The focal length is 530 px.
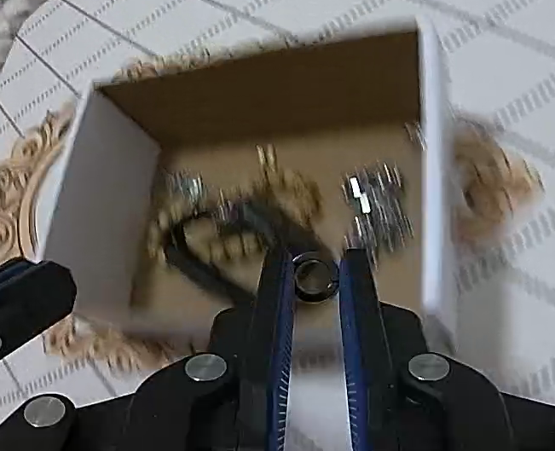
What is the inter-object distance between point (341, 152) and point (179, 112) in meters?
0.09

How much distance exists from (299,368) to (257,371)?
159mm

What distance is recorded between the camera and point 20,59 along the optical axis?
0.44 m

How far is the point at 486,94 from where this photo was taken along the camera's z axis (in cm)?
24.8

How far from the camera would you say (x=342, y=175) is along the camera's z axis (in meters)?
0.26

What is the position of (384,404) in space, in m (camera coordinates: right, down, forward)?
(0.017, 0.029, 0.080)

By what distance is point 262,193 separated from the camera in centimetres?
27.8

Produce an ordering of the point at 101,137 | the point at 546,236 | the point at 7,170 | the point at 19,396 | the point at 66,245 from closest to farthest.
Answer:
the point at 546,236 < the point at 66,245 < the point at 101,137 < the point at 19,396 < the point at 7,170

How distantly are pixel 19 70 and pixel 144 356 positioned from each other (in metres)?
0.32

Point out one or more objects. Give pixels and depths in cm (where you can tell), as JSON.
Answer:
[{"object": "box", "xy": [102, 174], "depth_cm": 27.2}, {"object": "dark ring", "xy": [315, 278]}]

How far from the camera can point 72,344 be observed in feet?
0.98

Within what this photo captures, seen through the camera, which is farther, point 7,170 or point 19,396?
point 7,170

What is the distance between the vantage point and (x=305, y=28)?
31.2cm

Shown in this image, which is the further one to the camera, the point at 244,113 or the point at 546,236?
the point at 244,113

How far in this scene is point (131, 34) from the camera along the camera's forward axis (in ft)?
1.26

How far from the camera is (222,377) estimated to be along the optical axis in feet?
0.28

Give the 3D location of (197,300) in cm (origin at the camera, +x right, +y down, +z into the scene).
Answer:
(-4.2, 4.0, 27.3)

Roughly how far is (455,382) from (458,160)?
184mm
